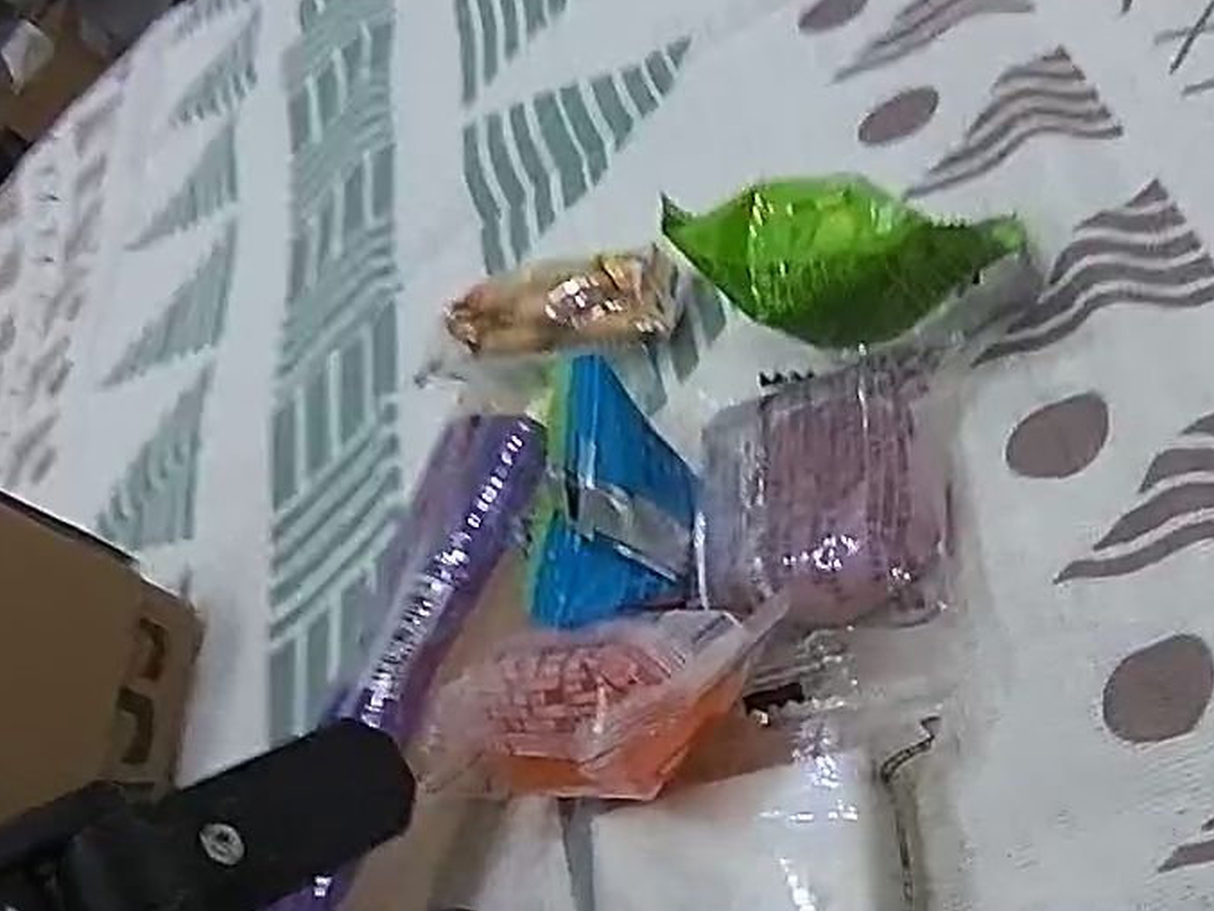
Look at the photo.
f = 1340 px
The horizontal direction the purple glittery packet must move in the image to reach the green foil sweet is right.
Sliding the green foil sweet over to the purple glittery packet would move it in the image in this vertical direction: down.
